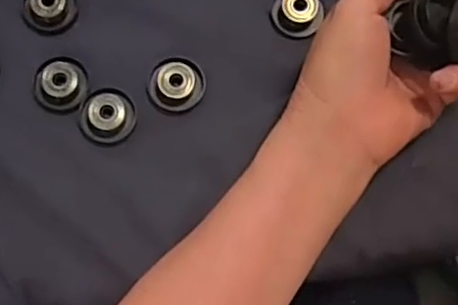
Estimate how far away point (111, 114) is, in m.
0.37
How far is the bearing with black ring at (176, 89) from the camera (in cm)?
37.3
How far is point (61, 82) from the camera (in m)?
0.37
